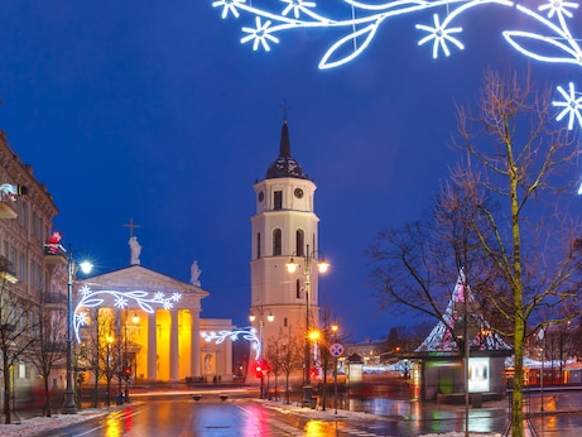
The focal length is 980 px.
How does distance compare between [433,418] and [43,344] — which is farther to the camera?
[43,344]

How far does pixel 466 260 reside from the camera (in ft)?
139

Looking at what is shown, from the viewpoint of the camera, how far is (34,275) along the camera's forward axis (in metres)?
64.0

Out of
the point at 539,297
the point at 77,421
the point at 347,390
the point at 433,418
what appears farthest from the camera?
the point at 347,390

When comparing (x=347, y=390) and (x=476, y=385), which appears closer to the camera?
(x=476, y=385)

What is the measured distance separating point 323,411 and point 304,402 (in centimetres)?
766

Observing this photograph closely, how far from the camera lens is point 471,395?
130ft

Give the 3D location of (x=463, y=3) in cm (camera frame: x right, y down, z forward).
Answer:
(306, -381, 1732)

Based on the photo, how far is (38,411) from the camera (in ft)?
160

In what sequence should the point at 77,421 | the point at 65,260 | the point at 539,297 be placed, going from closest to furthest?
1. the point at 539,297
2. the point at 77,421
3. the point at 65,260

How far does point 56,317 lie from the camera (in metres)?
71.8

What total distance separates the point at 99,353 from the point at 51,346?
18.8 metres

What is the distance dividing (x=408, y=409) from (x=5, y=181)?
26.0 meters

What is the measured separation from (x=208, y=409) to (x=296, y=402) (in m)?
9.32

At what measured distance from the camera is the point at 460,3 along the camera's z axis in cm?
1757

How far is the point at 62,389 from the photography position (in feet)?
209

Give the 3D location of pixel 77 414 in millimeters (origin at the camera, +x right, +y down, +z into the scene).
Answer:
(-9982, 9185, 45613)

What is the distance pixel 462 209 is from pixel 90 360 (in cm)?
4829

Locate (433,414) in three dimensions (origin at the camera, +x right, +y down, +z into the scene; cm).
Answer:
(525, 723, 3597)

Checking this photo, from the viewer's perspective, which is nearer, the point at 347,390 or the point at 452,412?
the point at 452,412

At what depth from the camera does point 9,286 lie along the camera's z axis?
5236 cm

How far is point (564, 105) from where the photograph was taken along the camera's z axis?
744 inches

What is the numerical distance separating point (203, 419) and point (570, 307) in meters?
15.1
